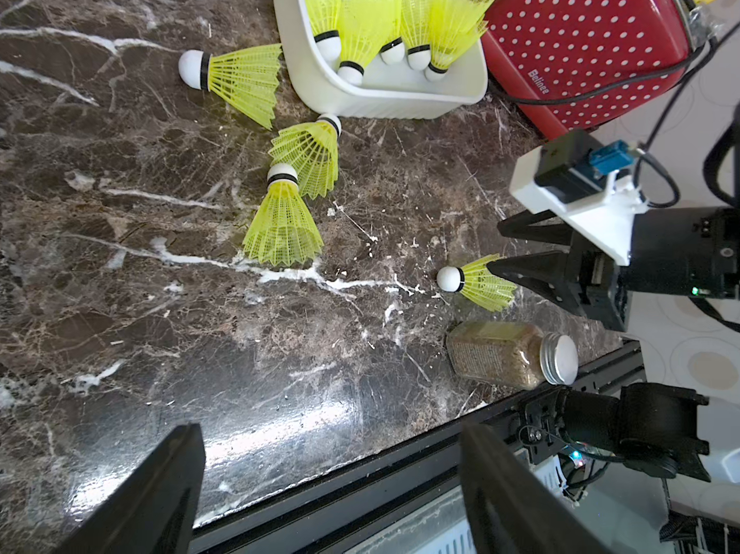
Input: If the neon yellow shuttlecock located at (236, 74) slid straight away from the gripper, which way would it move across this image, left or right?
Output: left
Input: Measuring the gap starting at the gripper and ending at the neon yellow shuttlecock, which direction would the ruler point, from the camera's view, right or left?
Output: left
